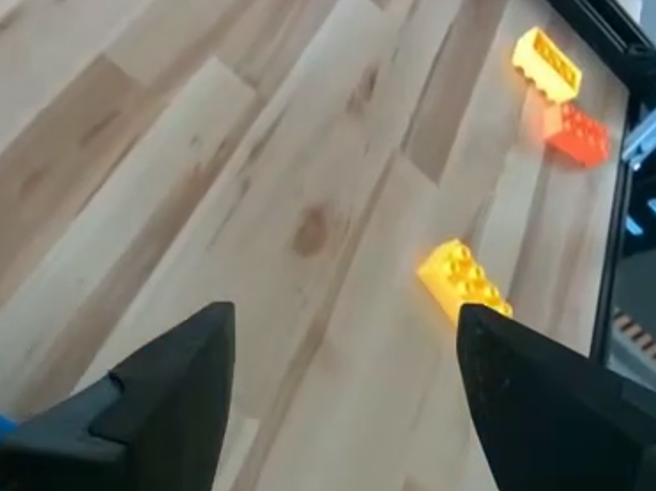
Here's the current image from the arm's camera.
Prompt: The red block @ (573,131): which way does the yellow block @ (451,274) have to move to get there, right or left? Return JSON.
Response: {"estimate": "right"}

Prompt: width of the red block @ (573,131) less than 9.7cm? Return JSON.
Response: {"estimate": true}

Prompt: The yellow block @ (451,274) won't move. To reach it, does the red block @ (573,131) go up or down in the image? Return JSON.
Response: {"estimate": "down"}

